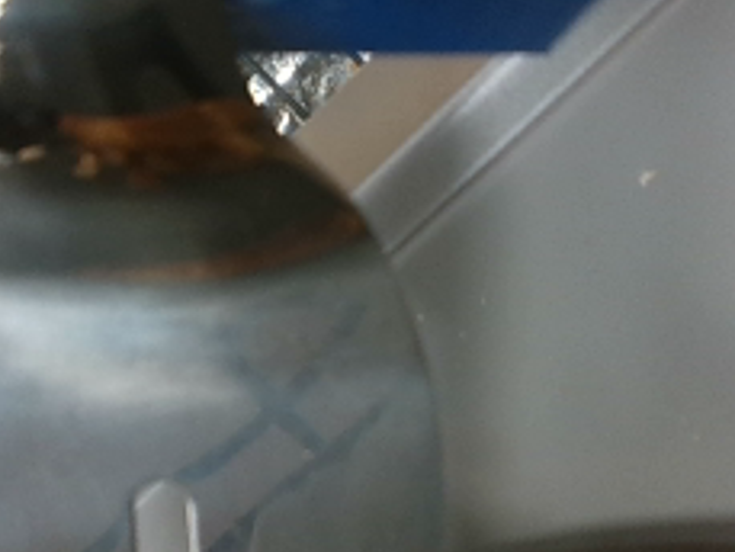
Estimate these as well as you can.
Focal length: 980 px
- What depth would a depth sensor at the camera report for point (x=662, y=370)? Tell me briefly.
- About 0.136 m.
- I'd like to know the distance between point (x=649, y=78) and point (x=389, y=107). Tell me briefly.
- Looks like 0.032 m.
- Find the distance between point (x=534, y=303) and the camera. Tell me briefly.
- 0.130 m, roughly.
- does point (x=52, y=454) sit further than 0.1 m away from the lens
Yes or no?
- No
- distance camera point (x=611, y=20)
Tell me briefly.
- Maybe 0.118 m.
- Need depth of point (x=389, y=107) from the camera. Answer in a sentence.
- The depth is 0.126 m.
